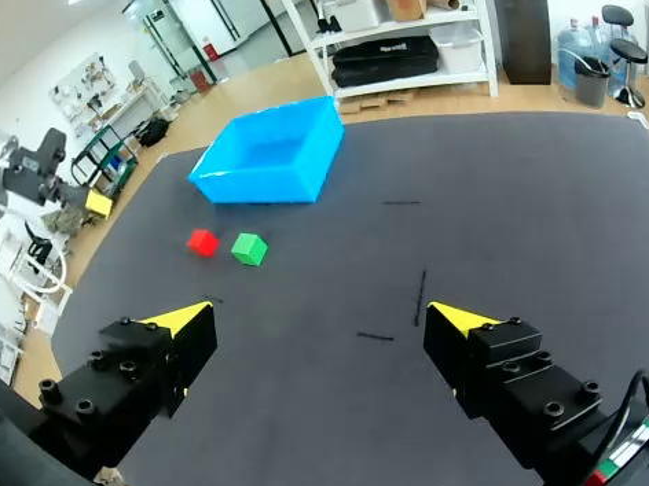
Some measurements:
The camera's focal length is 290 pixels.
Question: What's the depth of point x=311, y=67 in this frame in inches? Digits only.
Answer: 102.8

Question: which is deeper point x=252, y=120 or point x=520, y=342
Answer: point x=252, y=120

Question: As seen in the photo, which lies farther from the camera: point x=371, y=424 or the box at pixel x=257, y=186?
Answer: box at pixel x=257, y=186

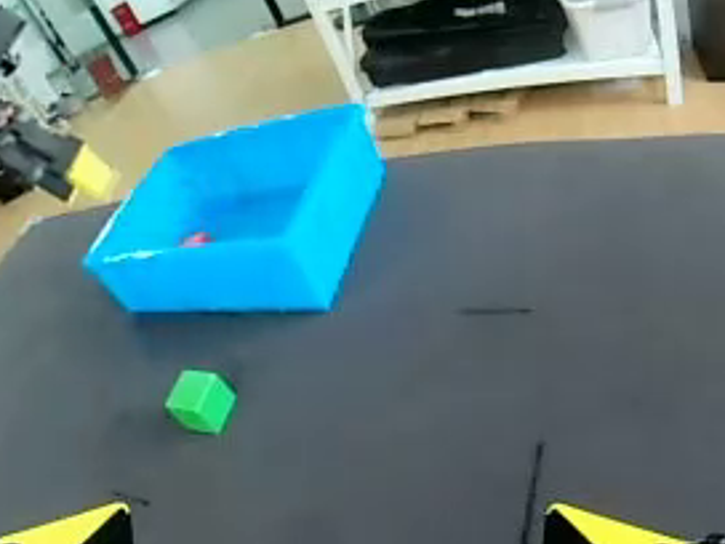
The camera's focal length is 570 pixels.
Question: What's the depth of point x=323, y=17 in this frame in inches? Digits only.
Answer: 70.2

Question: which is deeper the green cube at pixel x=201, y=401 or point x=145, y=148
Answer: point x=145, y=148

Question: As seen in the photo, which lies farther from the camera: point x=662, y=401 or point x=587, y=105?
Answer: point x=587, y=105

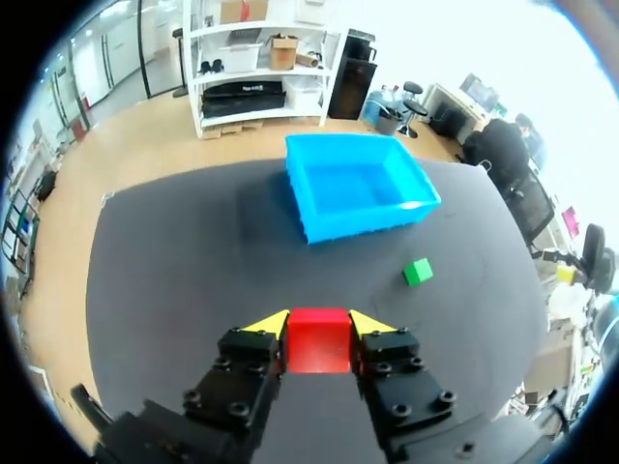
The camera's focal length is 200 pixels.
Question: What's the depth of point x=298, y=231 in this frame in inches? Digits only.
Answer: 11.8

Question: which is deeper the red cube at pixel x=319, y=346 or point x=200, y=271
Answer: point x=200, y=271

Question: As seen in the photo, which lies farther from the camera: point x=185, y=160 or point x=296, y=314?
Answer: point x=185, y=160

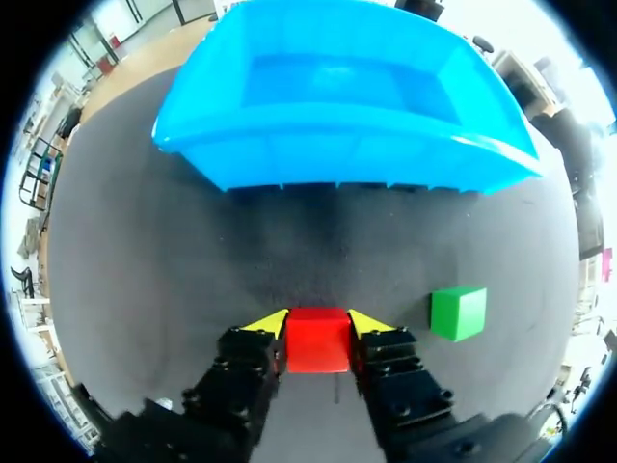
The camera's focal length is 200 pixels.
Question: What's the depth of point x=273, y=373 in this frame in inches? Digits only.
Answer: 2.6

Question: which is deeper the red cube at pixel x=316, y=345 or point x=266, y=264
Answer: point x=266, y=264

Question: As seen in the photo, which lies farther from the camera: point x=387, y=88 or point x=380, y=290?
Answer: point x=387, y=88

